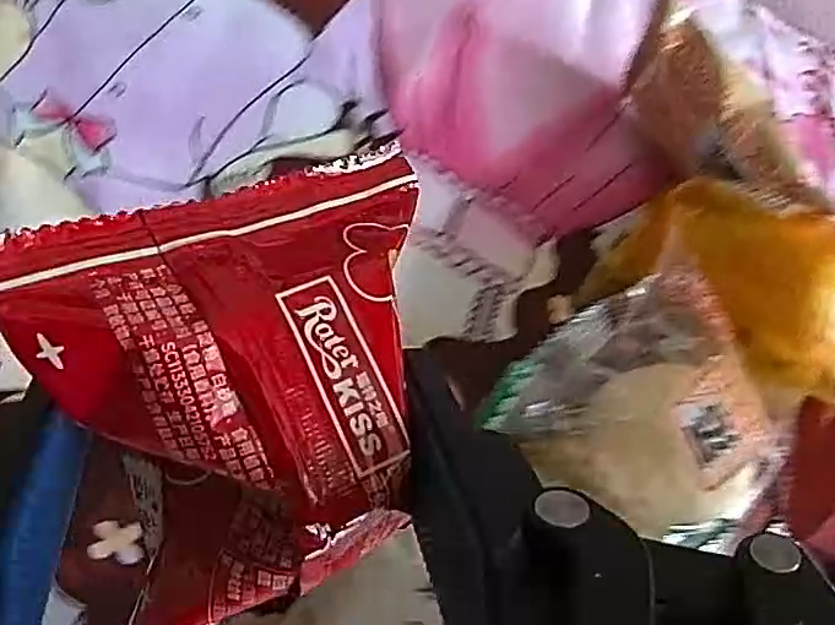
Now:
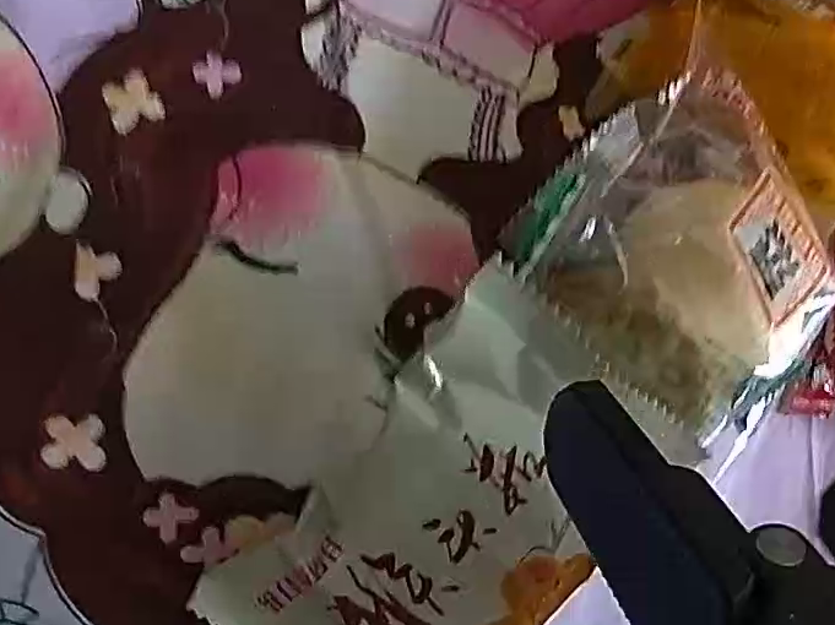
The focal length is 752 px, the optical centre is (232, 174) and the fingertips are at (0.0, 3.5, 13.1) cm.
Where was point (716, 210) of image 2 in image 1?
[665, 392]
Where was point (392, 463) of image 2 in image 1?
[362, 580]
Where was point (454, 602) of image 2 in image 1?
out of view
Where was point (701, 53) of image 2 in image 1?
[671, 254]
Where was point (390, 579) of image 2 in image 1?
out of view
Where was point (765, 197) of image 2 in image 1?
[711, 381]
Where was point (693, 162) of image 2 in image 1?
[650, 350]
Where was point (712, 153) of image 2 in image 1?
[666, 343]
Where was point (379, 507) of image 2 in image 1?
[348, 613]
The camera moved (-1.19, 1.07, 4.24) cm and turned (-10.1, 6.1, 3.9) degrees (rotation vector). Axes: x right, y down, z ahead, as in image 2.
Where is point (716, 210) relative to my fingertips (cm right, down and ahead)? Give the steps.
In image 1: (665, 392)
Lens distortion: large, but it mostly cancels out here
With the camera's turn undone = (665, 392) rotated by (10.1, -6.1, -3.9) degrees = (561, 222)
Shift in x = 561 − 716 = -155 px
Pixels from centre = 561 − 232 = 329 px
Depth = (focal length × move right − pixels from centre × move ahead) ÷ shift = (752 × (-1.19) − 329 × 4.24) ÷ (-155) = (-894.88 − 1394.96) ÷ (-155) = -2289.84 ÷ (-155) = 14.8 cm
Right of the camera ≈ 11.2 cm
Down from the camera ≈ 0.8 cm
Offset = (right, down, depth) − fingertips = (11.2, 0.8, 14.8) − (0.0, 3.5, 13.1) = (11.2, -2.7, 1.7) cm
Would the fingertips close on that exact spot? no
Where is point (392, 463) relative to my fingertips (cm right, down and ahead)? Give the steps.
In image 1: (362, 580)
Lens distortion: too large to triangulate
Estimated depth ≈ 12.9 cm
Right of the camera ≈ 3.0 cm
Down from the camera ≈ 5.3 cm
Offset = (right, down, depth) − fingertips = (3.0, 5.3, 12.9) − (0.0, 3.5, 13.1) = (3.0, 1.8, -0.2) cm
Would the fingertips close on that exact spot? maybe
